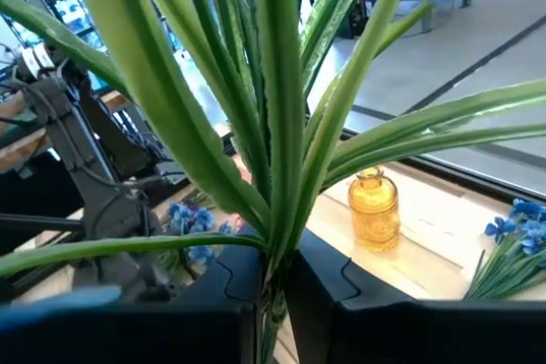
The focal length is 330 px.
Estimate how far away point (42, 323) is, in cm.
3.3
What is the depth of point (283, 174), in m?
0.079
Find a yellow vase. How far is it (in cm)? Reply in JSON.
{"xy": [373, 197], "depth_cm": 41.7}
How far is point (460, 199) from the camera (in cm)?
48.6
